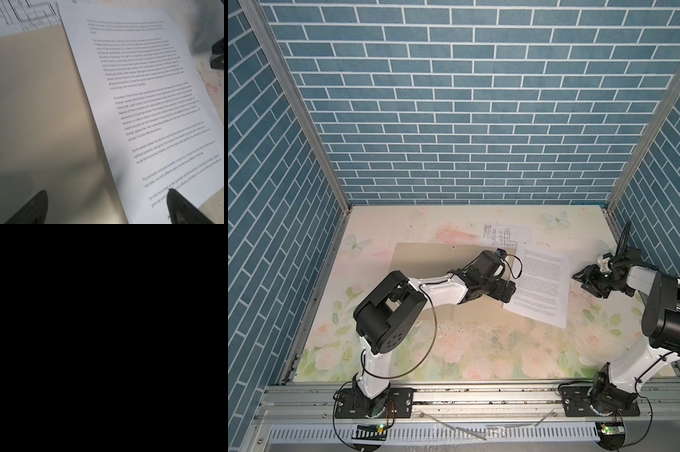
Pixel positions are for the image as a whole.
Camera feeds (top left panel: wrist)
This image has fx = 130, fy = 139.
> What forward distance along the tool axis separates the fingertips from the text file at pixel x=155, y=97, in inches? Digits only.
4.6
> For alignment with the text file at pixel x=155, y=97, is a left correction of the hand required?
No
